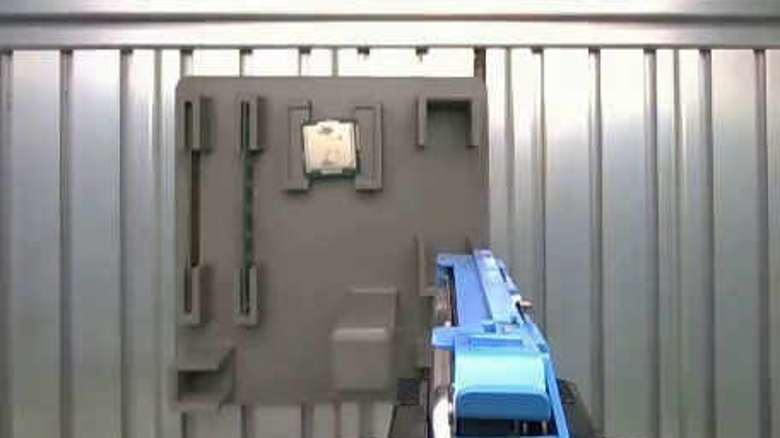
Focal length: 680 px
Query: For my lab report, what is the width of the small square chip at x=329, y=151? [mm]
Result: 34 millimeters
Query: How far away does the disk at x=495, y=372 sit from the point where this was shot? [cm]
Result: 13.0 centimeters
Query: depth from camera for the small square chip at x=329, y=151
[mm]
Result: 441 millimeters
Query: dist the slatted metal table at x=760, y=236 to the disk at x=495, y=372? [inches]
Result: 16.0 inches
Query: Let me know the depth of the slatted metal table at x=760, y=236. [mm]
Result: 477 millimeters
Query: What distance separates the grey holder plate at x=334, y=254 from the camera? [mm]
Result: 452 millimeters
